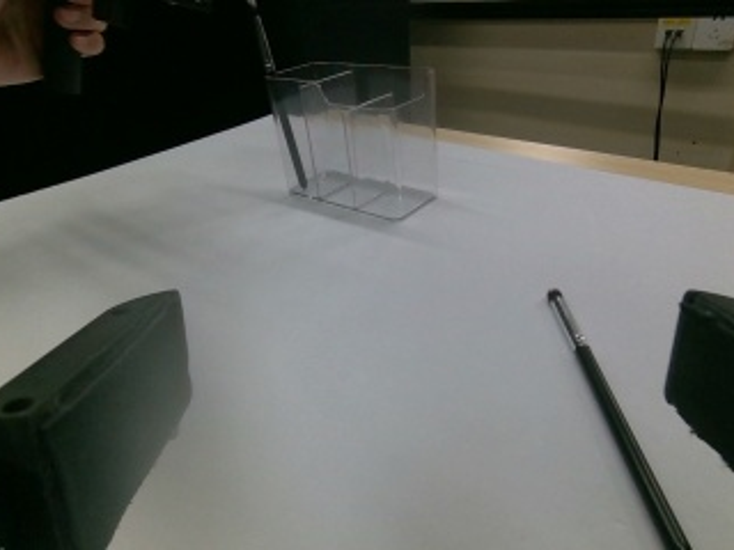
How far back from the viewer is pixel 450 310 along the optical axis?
0.279 meters

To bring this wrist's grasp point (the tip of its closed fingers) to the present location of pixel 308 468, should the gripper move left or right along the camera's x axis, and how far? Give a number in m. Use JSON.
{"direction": "left", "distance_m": 0.036}

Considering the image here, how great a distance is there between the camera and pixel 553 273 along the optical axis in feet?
0.980

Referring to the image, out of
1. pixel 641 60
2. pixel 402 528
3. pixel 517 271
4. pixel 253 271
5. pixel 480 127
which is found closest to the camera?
pixel 402 528

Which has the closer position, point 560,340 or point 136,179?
point 560,340

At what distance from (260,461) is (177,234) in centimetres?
24.6

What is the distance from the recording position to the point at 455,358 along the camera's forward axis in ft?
0.804

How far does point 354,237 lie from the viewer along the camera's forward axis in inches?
14.41

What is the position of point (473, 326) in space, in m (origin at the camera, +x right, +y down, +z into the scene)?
(0.057, 0.027, 0.264)

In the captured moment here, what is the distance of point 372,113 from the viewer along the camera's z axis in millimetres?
341

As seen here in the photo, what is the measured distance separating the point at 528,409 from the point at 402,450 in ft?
0.190

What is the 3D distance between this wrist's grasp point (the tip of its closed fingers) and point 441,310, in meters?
0.171

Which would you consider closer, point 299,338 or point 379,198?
point 299,338

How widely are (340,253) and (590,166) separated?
11.53 inches

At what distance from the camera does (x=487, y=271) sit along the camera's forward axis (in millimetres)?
308

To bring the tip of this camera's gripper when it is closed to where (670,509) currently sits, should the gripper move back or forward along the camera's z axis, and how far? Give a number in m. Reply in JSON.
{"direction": "forward", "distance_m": 0.051}

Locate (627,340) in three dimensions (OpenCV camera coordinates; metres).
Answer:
(0.129, 0.032, 0.242)

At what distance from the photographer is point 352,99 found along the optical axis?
40.7cm

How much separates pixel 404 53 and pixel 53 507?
1470 millimetres

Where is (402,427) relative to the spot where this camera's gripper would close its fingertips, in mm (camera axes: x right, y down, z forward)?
(3, 59, 101)

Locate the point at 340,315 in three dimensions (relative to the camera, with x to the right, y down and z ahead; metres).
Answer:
(-0.015, 0.023, 0.286)

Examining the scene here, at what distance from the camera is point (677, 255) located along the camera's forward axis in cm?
30.0

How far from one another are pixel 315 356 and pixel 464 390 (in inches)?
3.08

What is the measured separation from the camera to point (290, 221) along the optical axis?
400 mm

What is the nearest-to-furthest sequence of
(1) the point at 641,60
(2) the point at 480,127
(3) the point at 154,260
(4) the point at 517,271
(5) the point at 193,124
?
(4) the point at 517,271 → (3) the point at 154,260 → (5) the point at 193,124 → (1) the point at 641,60 → (2) the point at 480,127

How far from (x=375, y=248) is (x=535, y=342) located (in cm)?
13.7

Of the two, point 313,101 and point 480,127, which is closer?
point 313,101
